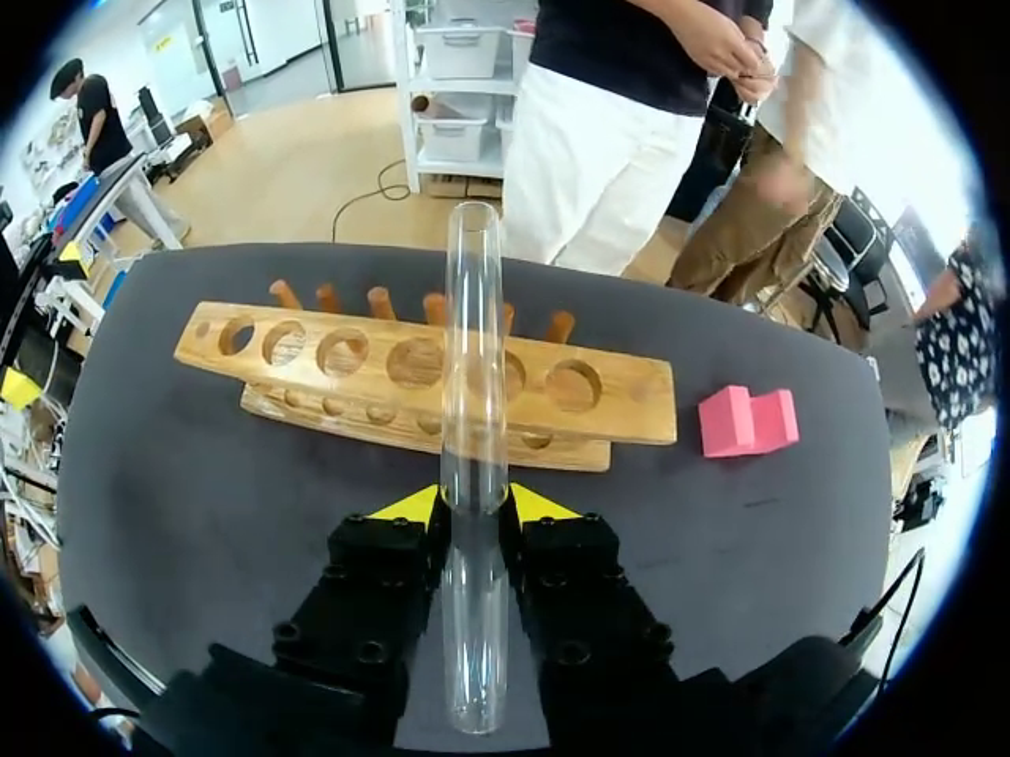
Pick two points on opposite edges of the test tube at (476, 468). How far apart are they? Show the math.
Real size: about 1.9 cm
Opposite edges: (441, 468), (507, 468)
Size in the image = 507 - 441 = 66 px
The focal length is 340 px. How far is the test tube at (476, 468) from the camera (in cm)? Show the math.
Distance = focal length * real size / size in the image = 340 * 1.9 / 66 = 9.8 cm
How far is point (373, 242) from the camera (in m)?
1.263
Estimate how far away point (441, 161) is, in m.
1.255
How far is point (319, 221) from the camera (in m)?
1.319
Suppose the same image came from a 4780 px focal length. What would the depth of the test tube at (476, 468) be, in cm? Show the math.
Distance = focal length * real size / size in the image = 4780 * 1.9 / 66 = 137.6 cm
